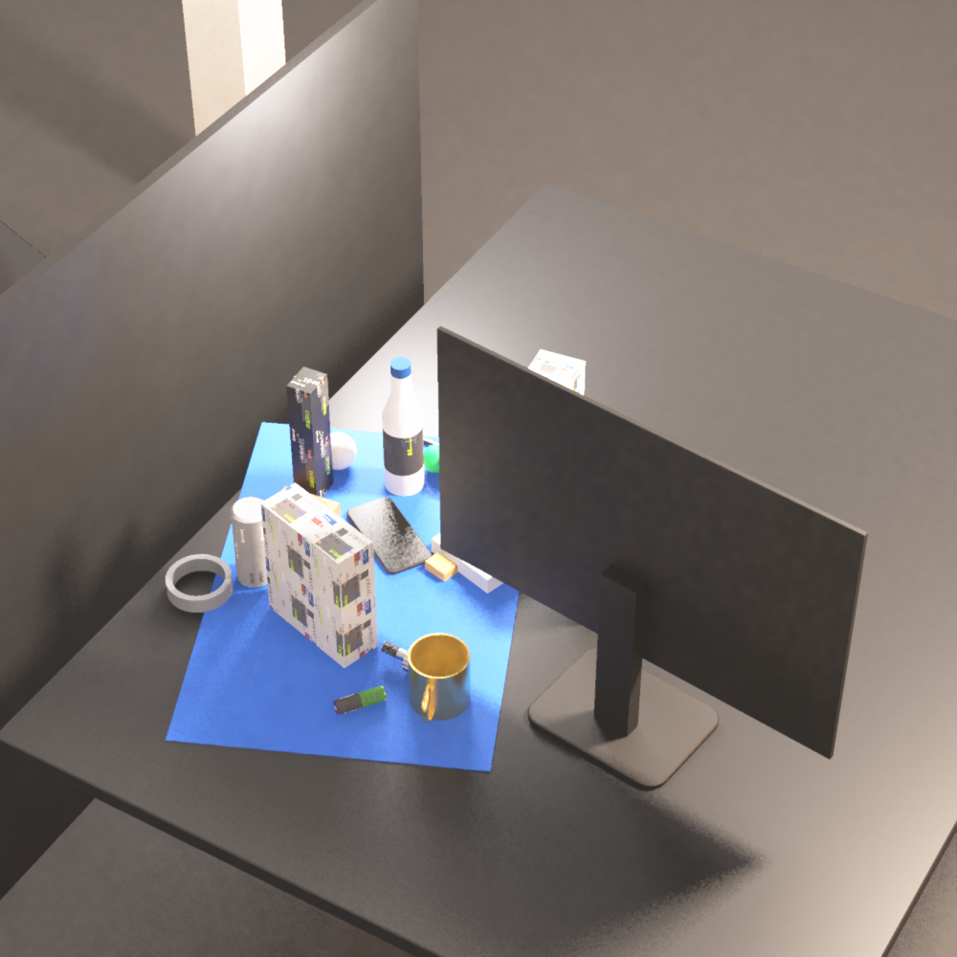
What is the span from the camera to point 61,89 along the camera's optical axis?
556.6 cm

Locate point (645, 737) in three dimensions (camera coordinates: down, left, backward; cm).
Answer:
(34.5, -22.3, -300.6)

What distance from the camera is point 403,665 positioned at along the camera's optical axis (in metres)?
3.087

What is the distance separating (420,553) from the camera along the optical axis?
10.729 ft

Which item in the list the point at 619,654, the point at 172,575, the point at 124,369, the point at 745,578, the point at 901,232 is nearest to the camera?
the point at 745,578

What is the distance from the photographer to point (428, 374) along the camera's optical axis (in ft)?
11.777

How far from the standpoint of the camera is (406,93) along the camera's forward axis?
3990 millimetres

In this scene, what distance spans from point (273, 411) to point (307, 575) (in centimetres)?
94.7

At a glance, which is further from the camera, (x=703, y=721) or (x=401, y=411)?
(x=401, y=411)

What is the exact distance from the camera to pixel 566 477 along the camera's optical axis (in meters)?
2.833

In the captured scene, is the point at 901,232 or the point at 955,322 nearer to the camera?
the point at 955,322

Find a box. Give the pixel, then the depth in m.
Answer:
(320,574), 3.032 m

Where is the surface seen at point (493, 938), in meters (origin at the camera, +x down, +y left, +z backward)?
(0.566, -0.018, -2.776)

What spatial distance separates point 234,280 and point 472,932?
4.360 ft

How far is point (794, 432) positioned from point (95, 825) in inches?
53.79

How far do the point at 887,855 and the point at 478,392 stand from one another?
2.578 feet

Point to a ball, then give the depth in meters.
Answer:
(342, 451), 3.380 meters

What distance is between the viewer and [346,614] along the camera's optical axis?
3051 mm

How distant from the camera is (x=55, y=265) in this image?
10.629ft
